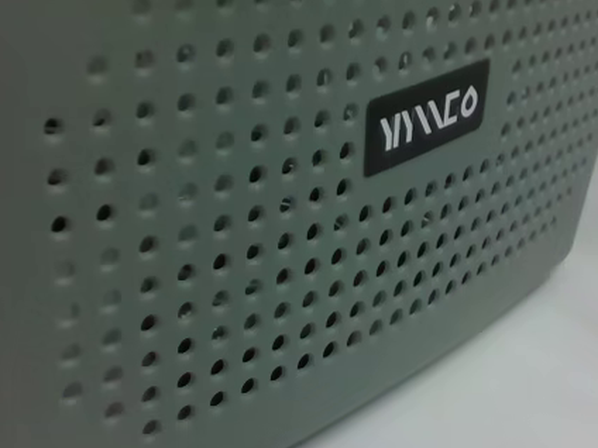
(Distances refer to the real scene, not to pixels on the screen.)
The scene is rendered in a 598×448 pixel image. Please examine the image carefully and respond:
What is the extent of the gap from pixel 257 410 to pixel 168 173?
0.082 m

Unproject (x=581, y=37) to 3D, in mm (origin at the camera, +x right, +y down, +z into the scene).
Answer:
(100, -66, 311)

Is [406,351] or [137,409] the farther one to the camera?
[406,351]

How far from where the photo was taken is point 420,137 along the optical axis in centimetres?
24.7

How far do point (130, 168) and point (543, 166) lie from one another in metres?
0.190

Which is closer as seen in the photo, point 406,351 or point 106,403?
point 106,403

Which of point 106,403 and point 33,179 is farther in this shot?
point 106,403

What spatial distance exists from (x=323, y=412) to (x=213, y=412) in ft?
0.160

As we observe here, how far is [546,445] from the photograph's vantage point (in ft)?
0.922

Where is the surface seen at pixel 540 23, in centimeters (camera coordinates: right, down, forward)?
(7.7, -6.4, 28.0)

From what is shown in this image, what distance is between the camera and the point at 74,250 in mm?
176

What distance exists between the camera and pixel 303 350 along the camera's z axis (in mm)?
240

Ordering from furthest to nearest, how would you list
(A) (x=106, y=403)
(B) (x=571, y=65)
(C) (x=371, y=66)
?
1. (B) (x=571, y=65)
2. (C) (x=371, y=66)
3. (A) (x=106, y=403)

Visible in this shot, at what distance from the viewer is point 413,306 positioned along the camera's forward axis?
28.2 centimetres

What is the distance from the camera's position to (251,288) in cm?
21.8

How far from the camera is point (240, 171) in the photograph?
0.658 ft

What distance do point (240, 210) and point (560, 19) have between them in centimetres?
14.7

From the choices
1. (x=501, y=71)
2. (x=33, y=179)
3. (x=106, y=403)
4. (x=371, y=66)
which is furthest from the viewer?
(x=501, y=71)

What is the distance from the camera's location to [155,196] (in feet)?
0.610

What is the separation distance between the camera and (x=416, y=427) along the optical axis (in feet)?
0.935

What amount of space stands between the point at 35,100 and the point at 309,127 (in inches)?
2.89

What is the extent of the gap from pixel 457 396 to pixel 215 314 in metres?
0.126

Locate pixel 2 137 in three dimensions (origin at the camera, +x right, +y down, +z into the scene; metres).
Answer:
(-0.054, -0.016, 0.156)
